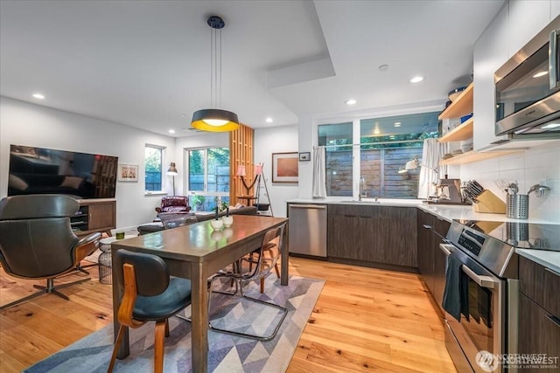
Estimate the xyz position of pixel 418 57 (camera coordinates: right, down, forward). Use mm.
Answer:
(1383, -1291, 2293)

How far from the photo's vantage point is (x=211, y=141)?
7.04 meters

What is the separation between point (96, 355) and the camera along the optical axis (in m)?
1.60

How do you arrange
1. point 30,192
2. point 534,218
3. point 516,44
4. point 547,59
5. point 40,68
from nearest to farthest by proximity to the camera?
point 547,59 < point 516,44 < point 534,218 < point 40,68 < point 30,192

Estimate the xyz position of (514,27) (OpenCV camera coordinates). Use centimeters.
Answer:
(154, -104, 150)

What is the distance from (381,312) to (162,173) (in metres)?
7.09

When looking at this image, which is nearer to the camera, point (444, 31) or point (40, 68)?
point (444, 31)

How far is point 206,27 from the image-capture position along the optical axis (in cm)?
227

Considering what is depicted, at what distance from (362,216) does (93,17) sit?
369cm

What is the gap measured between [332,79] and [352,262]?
2.54 m

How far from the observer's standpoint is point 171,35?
2379 millimetres

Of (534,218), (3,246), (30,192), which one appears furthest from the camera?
(30,192)

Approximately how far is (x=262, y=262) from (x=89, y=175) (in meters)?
4.98

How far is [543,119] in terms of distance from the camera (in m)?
1.17

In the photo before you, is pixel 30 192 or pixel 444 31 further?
pixel 30 192

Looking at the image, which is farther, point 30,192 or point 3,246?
point 30,192

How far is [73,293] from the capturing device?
2508 millimetres

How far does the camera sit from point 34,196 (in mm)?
2207

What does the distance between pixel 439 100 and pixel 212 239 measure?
3.74m

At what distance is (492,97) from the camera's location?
5.64 ft

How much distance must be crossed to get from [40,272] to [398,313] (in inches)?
135

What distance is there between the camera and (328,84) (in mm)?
2941

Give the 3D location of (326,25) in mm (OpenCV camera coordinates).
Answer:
(378, -1301, 1858)
